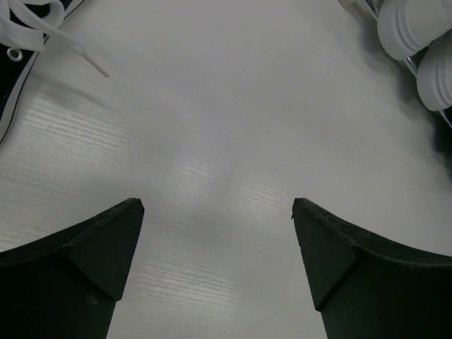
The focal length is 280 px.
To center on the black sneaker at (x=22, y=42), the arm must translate left.
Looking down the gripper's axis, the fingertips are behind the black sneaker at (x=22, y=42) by 0.06 m.
